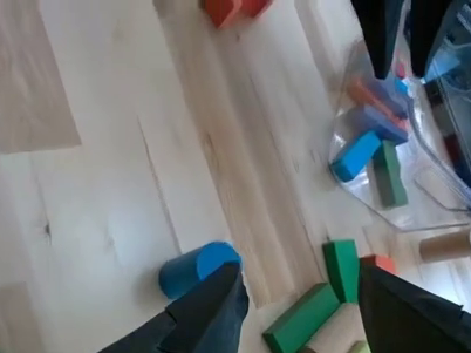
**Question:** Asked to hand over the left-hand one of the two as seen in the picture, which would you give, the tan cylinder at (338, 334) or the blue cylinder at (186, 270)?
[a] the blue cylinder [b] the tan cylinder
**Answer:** a

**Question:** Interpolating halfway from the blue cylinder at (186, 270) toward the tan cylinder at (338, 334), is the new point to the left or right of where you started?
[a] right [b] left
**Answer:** a

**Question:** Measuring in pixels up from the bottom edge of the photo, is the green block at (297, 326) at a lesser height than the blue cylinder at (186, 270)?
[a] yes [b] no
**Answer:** a

